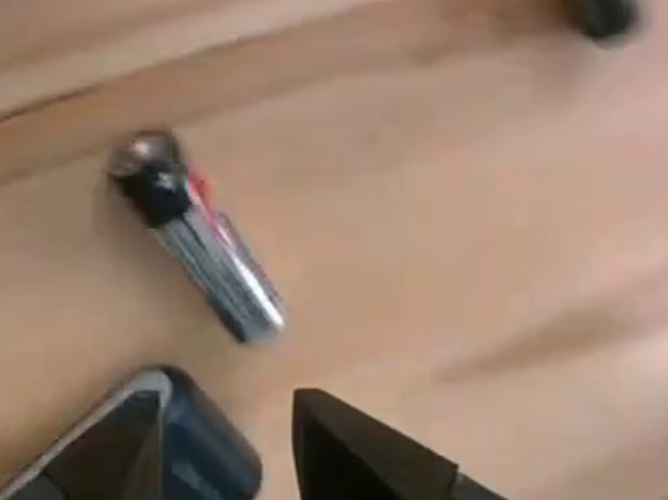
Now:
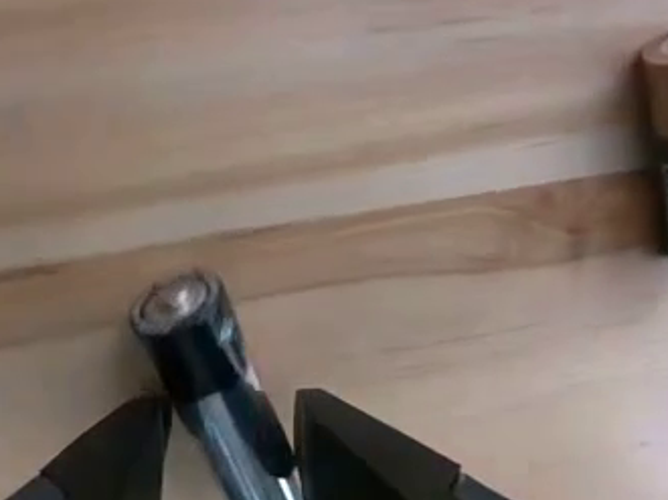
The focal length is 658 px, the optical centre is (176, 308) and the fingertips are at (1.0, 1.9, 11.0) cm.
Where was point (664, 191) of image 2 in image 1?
out of view
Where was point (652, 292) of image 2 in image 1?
[574, 66]
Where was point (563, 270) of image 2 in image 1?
[497, 52]
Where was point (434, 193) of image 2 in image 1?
out of view
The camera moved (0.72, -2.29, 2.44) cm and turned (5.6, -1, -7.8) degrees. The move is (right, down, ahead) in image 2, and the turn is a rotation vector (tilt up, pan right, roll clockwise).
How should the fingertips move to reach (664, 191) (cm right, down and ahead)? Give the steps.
In image 1: out of view, so can't triangulate
Depth by eye ≈ 10.6 cm
Right of the camera = (x − centre x) × depth / focal length = (664 − 176) × 10.6 / 658 = 7.9 cm
Down from the camera = (y − centre y) × depth / focal length = (191 − 308) × 10.6 / 658 = -1.9 cm
Offset = (right, down, depth) − fingertips = (7.9, -1.9, 10.6) − (1.0, 1.9, 11.0) = (6.9, -3.8, -0.4) cm
Between the fingers? no
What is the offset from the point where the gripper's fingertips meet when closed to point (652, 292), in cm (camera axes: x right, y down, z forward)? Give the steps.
In image 1: (574, 66)
Lens distortion: small
With the camera's turn undone = (574, 66) rotated by (-5.6, 1, 7.8) degrees = (604, 190)
Shift in y = 190 − 292 = -102 px
Pixels from centre = 190 − 308 = -118 px
Depth = (focal length × move down − pixels from centre × move ahead) / shift = (658 × (-2.29) − (-118) × 2.44) / (-102) = (-1506.82 − (-287.92)) / (-102) = -1218.9 / (-102) = 12.0 cm
Right of the camera = (x − centre x) × depth / focal length = (652 − 176) × 12.0 / 658 = 8.7 cm
Down from the camera = (y − centre y) × depth / focal length = (292 − 308) × 12.0 / 658 = -0.3 cm
Offset = (right, down, depth) − fingertips = (8.7, -0.3, 12.0) − (1.0, 1.9, 11.0) = (7.7, -2.2, 1.0) cm
Between the fingers? no
